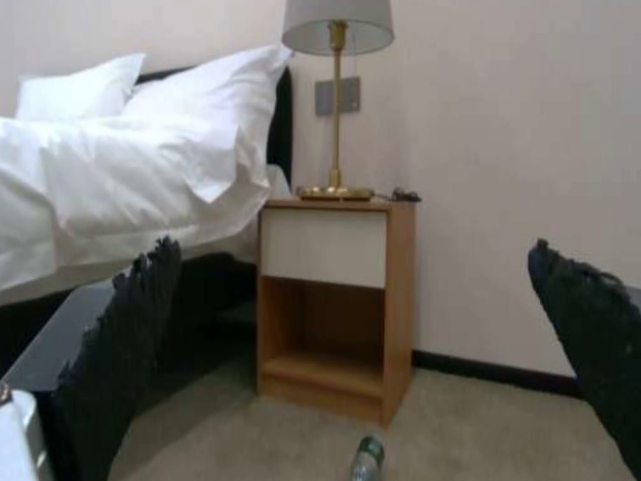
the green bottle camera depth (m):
0.826
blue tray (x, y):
no blue tray visible
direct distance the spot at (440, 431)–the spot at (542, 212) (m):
0.590
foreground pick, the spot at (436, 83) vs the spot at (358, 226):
spot at (358, 226)
